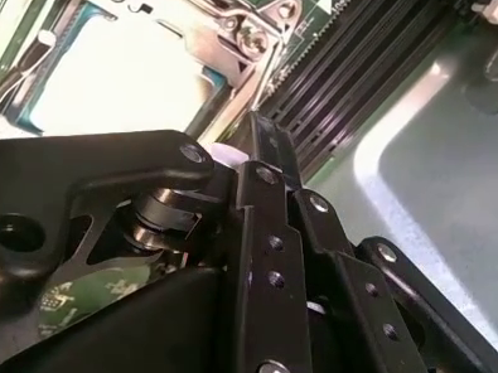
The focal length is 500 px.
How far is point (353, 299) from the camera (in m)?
0.09
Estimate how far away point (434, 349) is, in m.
0.10
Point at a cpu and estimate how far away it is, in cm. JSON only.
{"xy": [125, 74], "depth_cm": 13.8}
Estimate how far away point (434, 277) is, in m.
0.16
